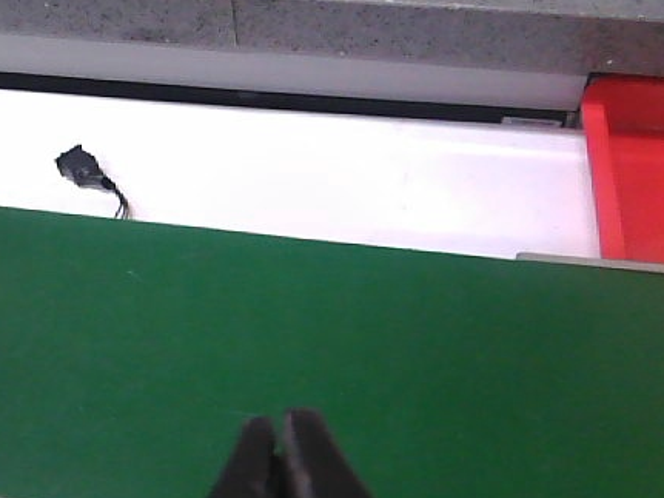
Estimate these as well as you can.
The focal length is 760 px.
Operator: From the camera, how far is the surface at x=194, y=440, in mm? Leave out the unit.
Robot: 305
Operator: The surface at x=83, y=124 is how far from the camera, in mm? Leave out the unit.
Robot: 525
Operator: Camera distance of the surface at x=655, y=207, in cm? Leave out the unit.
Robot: 48
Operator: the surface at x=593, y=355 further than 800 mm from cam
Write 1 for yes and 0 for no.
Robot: 0
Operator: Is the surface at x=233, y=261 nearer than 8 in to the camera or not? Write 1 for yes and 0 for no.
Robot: 0
